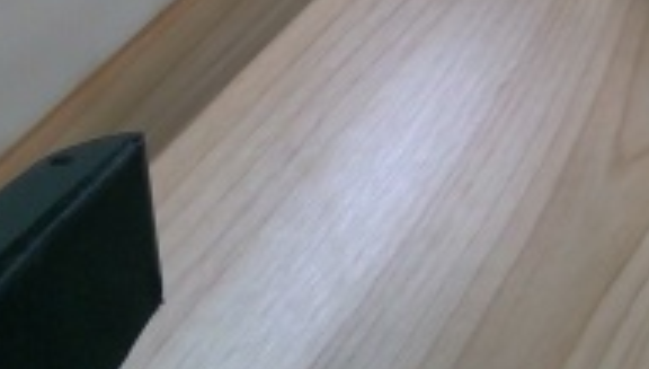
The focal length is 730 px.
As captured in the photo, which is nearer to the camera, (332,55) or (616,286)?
(616,286)

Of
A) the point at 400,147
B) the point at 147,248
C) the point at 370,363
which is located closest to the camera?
the point at 147,248

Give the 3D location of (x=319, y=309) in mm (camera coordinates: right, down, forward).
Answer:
(0, 25, 150)

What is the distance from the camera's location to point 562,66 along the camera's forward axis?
0.558ft

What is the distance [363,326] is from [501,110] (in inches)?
2.33

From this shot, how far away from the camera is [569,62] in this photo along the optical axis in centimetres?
17.1

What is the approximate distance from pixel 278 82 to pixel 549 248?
73 mm

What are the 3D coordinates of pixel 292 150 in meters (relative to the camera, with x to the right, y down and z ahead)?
(-0.007, -0.008, 0.167)

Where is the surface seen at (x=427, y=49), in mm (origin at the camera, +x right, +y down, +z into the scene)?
(26, -33, 176)

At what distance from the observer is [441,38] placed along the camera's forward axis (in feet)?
0.580

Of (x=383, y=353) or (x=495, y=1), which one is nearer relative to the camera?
(x=383, y=353)

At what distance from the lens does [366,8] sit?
18.3 centimetres

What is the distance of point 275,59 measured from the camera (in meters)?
0.178

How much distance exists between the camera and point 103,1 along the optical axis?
6.15 inches

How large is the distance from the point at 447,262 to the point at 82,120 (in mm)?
89

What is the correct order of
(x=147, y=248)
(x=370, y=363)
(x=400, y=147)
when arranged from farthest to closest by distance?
(x=400, y=147)
(x=370, y=363)
(x=147, y=248)

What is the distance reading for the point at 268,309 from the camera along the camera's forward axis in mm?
151

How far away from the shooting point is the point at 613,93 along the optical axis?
16.6 centimetres

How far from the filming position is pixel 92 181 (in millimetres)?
83

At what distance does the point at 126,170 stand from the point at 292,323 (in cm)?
7.0

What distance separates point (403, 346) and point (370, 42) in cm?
7.4

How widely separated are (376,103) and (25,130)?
0.249 ft

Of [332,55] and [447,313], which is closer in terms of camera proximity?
[447,313]
